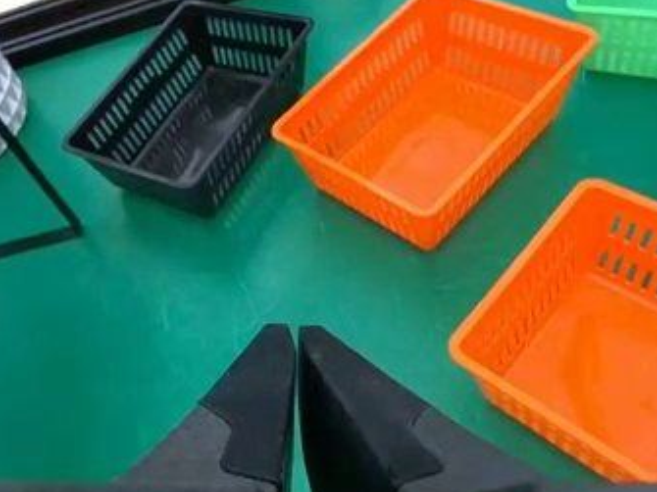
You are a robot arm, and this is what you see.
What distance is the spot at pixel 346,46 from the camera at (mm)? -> 485 mm
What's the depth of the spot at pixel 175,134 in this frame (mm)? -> 461 mm
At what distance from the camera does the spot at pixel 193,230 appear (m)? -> 0.409 m
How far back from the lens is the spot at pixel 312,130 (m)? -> 0.386 m
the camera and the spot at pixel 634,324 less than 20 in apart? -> yes
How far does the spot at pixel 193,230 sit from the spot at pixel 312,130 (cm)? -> 10.1 cm
